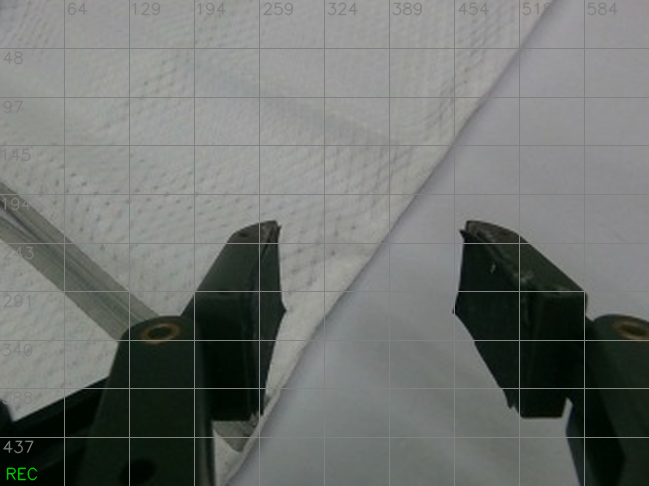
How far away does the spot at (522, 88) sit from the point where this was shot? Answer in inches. 7.3 in.
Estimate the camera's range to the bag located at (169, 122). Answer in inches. 8.1 in.
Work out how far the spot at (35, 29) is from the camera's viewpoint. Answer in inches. 9.9 in.
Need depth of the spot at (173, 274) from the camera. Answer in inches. 6.5 in.
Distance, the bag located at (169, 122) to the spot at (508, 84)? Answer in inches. 6.0 in.
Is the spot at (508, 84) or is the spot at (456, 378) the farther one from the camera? The spot at (508, 84).
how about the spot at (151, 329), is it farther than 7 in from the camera Nope.
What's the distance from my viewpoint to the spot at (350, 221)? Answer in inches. 6.6 in.
